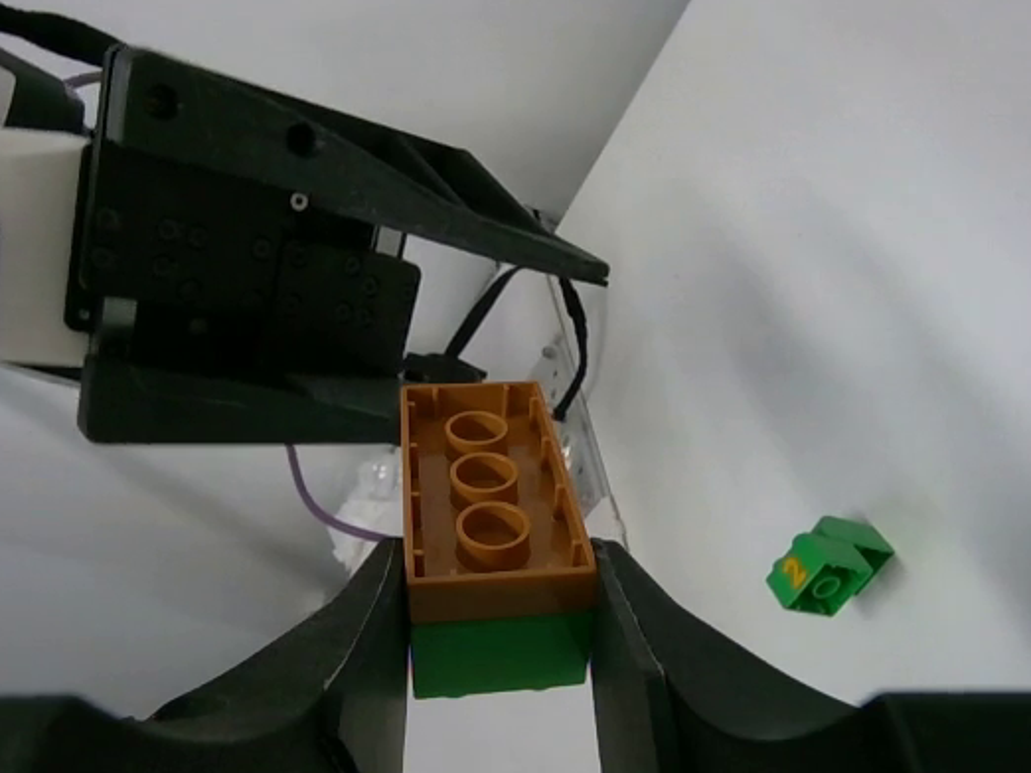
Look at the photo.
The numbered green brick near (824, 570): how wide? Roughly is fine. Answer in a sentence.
Measured across, the numbered green brick near (824, 570) comes to 4 cm.
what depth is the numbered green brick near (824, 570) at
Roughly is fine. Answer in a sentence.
Along the camera's viewing axis, the numbered green brick near (824, 570) is 35 cm out.
